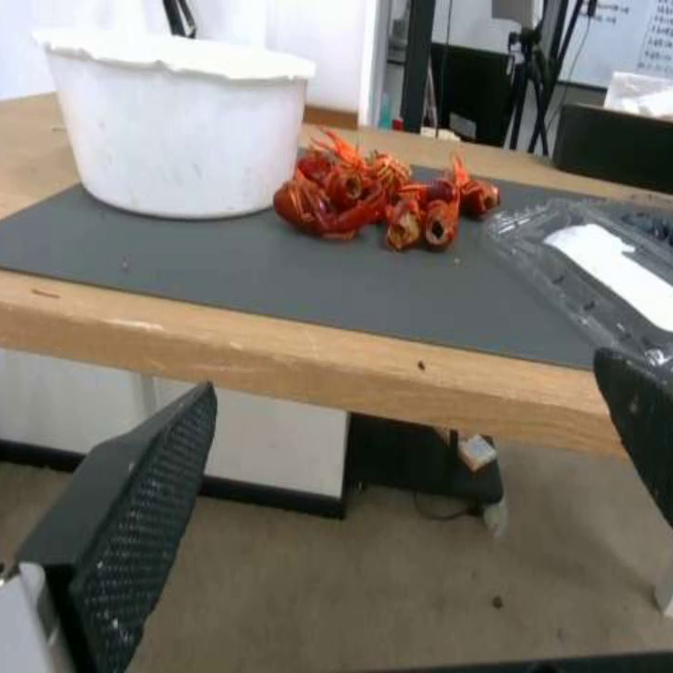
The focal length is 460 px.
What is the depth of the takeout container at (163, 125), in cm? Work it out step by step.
Physical size ≈ 17.9 cm
Edges: (63, 112), (296, 143)
Size in the image = √((296 - 63)² + (143 - 112)²) = 235 px
Depth = focal length × physical size / size in the image = 460 × 17.9 / 235 = 35.0 cm
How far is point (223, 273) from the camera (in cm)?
30.0
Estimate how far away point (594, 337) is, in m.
0.290
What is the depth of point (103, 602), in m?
0.070
